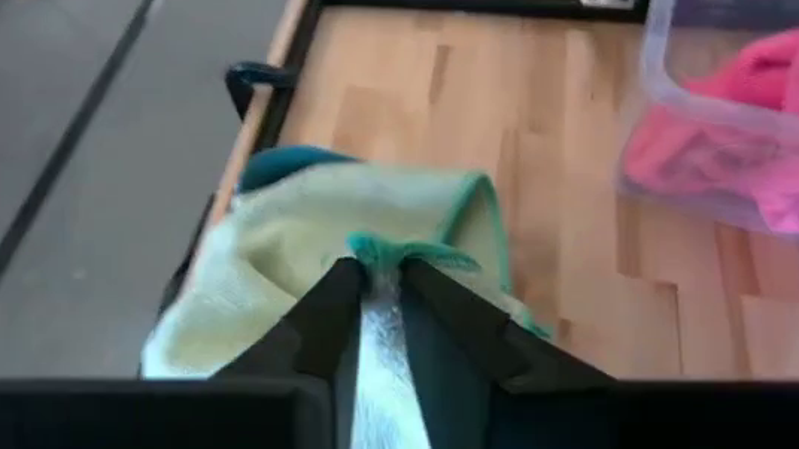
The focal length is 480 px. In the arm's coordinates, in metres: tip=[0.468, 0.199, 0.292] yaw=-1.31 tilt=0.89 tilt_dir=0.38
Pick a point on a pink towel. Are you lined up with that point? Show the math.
Pink towel: at (687, 157)
Where the gripper would land if it went straight down: (413, 418)
Offset right in the picture ~ 0.223 m
Offset up in the picture ~ 0.170 m
Picture right, in the arm's axes = (cos(yaw), sin(yaw)) = (cos(-1.31), sin(-1.31)) = (0.258, -0.966)
Picture up, in the arm's axes = (-sin(yaw), cos(yaw)) = (0.966, 0.258)
Move = offset right * picture right + offset up * picture up = 0.223 * (0.258, -0.966) + 0.170 * (0.966, 0.258) = (0.222, -0.172) m
Goal = tip + move = (0.468, 0.199) + (0.222, -0.172) = (0.690, 0.027) m
Length of the move = sqrt(0.222**2 + (-0.172)**2) = 0.281 m
Lined up (within 0.02 m)? 0.281 >= 0.02, so no
